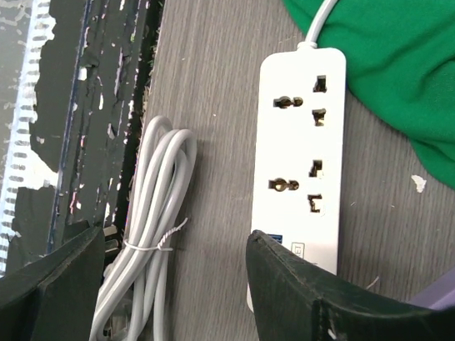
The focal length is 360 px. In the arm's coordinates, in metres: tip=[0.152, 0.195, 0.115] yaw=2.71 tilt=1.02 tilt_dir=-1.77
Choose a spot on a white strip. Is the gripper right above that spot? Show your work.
White strip: pixel (28, 173)
Spot straight below the gripper: (229, 235)
Error right in the image ≈ -0.182 m
Error up in the image ≈ 0.056 m
Image right, in the arm's axes = (cos(yaw), sin(yaw)) = (cos(2.71), sin(2.71)) = (-0.908, 0.418)
Image up, in the arm's axes = (-sin(yaw), cos(yaw)) = (-0.418, -0.908)
Move = error right * image right + error up * image up = -0.182 * (-0.908, 0.418) + 0.056 * (-0.418, -0.908) = (0.142, -0.127) m
Goal = tip + move = (0.152, 0.195) + (0.142, -0.127) = (0.294, 0.068) m
Distance to move = sqrt(0.142^2 + (-0.127)^2) = 0.191 m
Lined up (within 0.02 m)? 0.191 >= 0.02, so no
